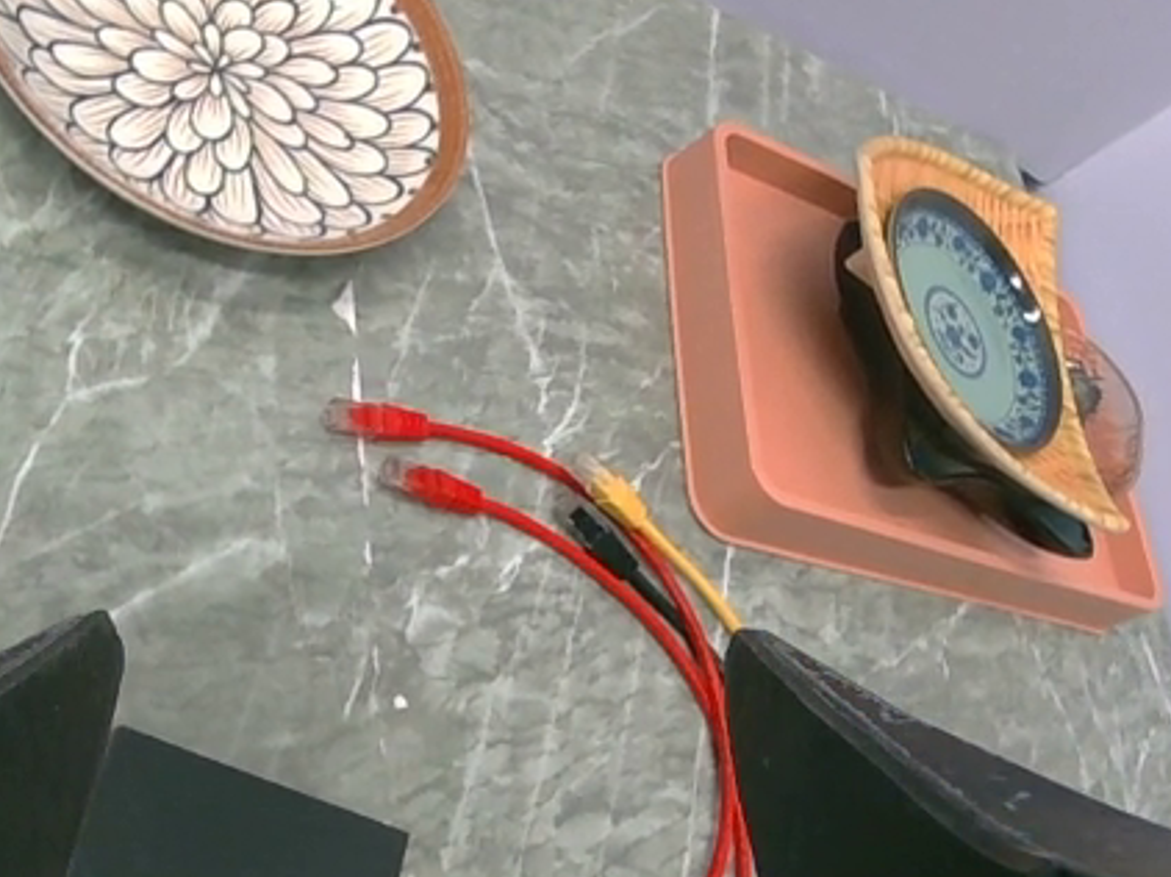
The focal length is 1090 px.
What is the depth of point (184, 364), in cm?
39.4
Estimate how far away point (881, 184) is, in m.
0.540
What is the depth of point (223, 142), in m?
0.426
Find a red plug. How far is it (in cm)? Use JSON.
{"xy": [348, 417], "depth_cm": 41.2}
